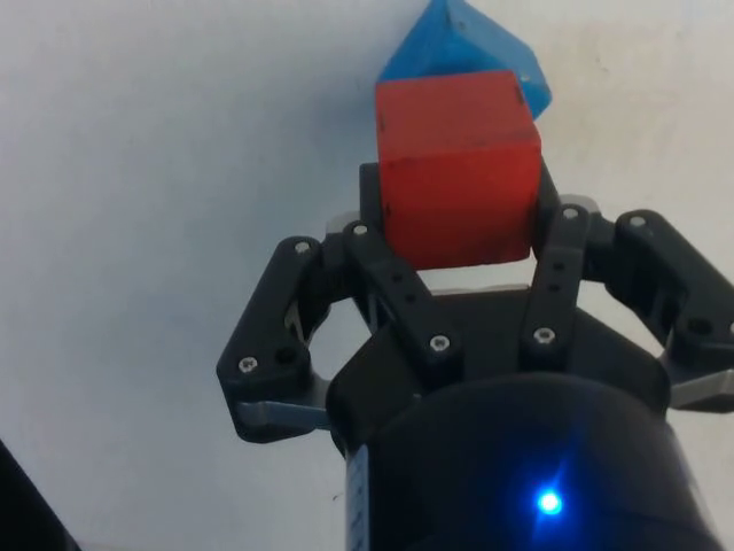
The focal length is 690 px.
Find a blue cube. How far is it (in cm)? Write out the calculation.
Pixel: (470, 52)
Endpoints: (406, 37), (541, 69)
Size in pixels = √((541 - 406)² + (69 - 37)²) = 139 px
True size ≈ 5.8 cm
Depth = focal length · true size / size in pixels = 690 · 5.8 / 139 = 28.8 cm
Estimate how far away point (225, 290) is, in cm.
40.5
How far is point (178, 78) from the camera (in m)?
0.320
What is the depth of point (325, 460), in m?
0.513
